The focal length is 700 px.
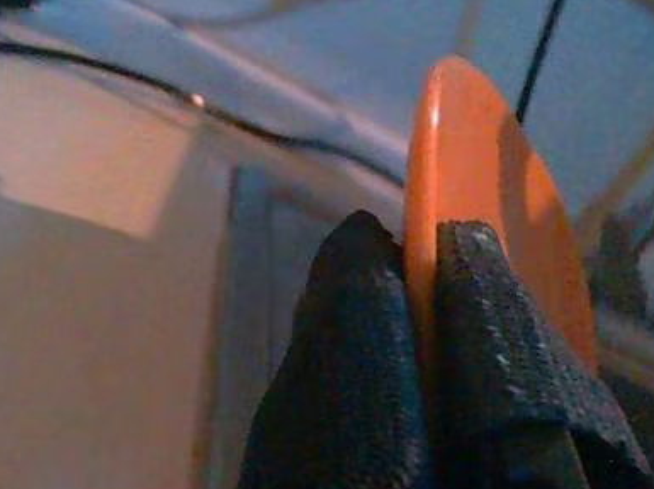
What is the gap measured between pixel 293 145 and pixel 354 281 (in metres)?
0.366

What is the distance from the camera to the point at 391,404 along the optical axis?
0.204 ft

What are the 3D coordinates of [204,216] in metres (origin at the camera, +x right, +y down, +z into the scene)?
(-0.055, -0.013, 0.316)

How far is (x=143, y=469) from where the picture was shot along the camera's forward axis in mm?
187

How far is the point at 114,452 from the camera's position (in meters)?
0.186

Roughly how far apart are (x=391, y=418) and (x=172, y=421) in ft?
0.514

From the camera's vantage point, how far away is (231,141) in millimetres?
394

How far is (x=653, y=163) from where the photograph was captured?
17.84 inches

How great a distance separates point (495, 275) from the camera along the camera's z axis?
0.076 metres

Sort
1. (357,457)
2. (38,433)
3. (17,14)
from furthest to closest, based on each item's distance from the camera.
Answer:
(17,14) → (38,433) → (357,457)

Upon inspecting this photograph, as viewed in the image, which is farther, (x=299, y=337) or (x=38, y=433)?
(x=38, y=433)

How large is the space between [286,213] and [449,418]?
11.67 inches

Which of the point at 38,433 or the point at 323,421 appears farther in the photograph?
the point at 38,433

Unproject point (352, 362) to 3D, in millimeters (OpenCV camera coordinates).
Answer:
(2, 11, 65)

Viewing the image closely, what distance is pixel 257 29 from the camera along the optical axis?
1.343 ft

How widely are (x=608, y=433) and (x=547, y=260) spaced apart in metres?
0.135

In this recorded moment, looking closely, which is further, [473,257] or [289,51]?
[289,51]

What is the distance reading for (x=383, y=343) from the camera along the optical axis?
0.219 ft

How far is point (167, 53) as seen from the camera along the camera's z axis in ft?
1.305

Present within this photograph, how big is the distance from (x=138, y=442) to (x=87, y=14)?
27.5 centimetres

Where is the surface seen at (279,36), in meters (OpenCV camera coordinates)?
(-0.029, -0.126, 0.413)

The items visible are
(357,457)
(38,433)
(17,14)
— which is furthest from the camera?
(17,14)

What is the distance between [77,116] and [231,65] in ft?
0.374
